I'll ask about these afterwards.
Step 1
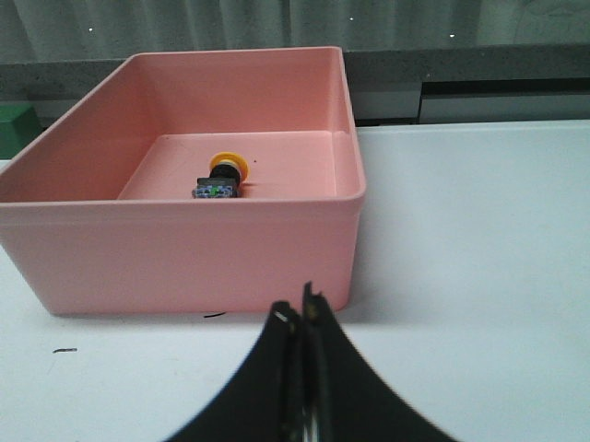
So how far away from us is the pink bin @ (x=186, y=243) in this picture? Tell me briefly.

Around 28.0 centimeters.

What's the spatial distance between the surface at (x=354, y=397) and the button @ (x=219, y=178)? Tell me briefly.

~35.7 centimeters

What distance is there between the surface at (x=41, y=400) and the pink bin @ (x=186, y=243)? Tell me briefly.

Around 12.6 centimeters.

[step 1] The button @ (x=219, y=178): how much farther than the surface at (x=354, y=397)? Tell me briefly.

Around 34.4 centimeters, I think.

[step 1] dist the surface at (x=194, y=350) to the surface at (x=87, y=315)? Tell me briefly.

Best guess: 9.0 centimeters.

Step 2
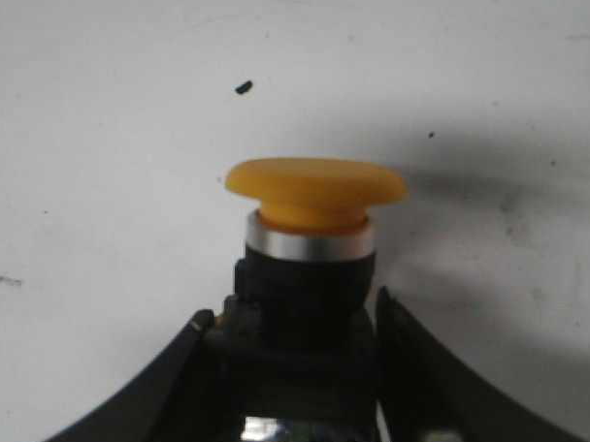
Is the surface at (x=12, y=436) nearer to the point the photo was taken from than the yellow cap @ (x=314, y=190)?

No

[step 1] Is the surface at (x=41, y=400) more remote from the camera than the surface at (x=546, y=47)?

No

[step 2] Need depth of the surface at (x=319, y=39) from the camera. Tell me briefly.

Around 14.8 centimeters.

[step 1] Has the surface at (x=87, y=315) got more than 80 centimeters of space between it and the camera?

No

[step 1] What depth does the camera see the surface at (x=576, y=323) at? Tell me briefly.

30.4 centimeters.

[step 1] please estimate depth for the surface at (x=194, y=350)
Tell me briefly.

The depth is 29.8 centimeters.

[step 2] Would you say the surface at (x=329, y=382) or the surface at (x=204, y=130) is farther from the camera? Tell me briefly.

The surface at (x=204, y=130) is more distant.

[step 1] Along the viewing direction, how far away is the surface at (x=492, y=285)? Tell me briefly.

33.6 centimeters from the camera.

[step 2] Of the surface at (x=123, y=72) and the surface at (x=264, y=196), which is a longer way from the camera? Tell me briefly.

The surface at (x=123, y=72) is farther.

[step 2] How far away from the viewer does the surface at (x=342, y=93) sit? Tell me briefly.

It's about 14.8 centimeters away.

